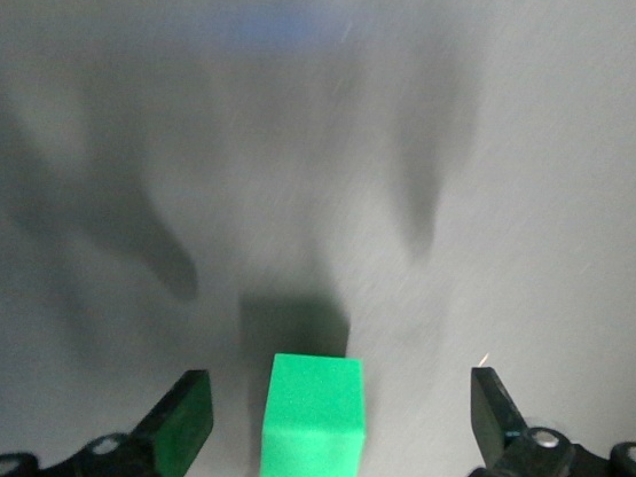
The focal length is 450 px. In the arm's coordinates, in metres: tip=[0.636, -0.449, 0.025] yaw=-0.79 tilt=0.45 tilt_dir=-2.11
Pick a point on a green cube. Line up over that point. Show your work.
Green cube: pixel (312, 420)
Going straight down, the gripper lands at: (342, 397)
Gap right in the image ~ -0.011 m
Gap up in the image ~ 0.003 m
Image right, in the arm's axes = (cos(yaw), sin(yaw)) = (cos(-0.79), sin(-0.79)) = (0.704, -0.710)
Image up, in the arm's axes = (-sin(yaw), cos(yaw)) = (0.710, 0.704)
Move = gap right * image right + gap up * image up = -0.011 * (0.704, -0.710) + 0.003 * (0.710, 0.704) = (-0.006, 0.010) m
New position = tip + move = (0.636, -0.449) + (-0.006, 0.010) = (0.630, -0.439) m
Distance to move = sqrt((-0.006)**2 + 0.010**2) = 0.012 m
Lined up already (within 0.02 m)? 0.012 < 0.02, so yes
